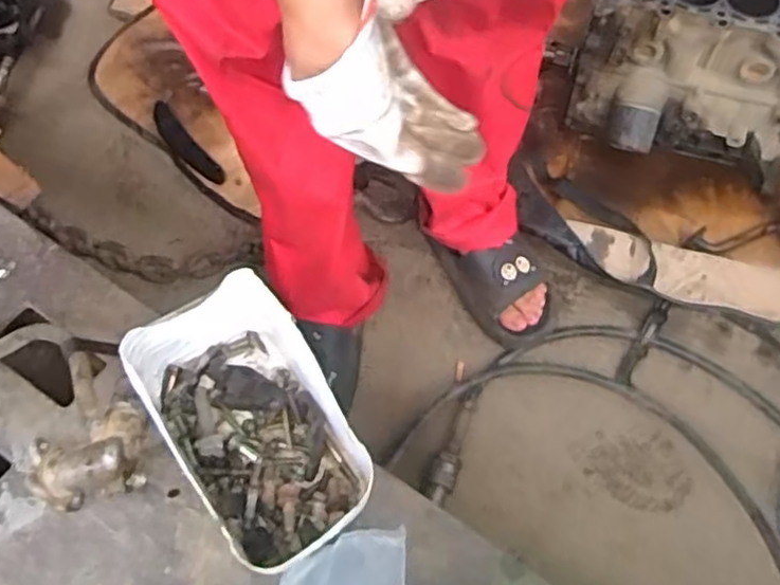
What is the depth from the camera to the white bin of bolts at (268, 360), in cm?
56.6
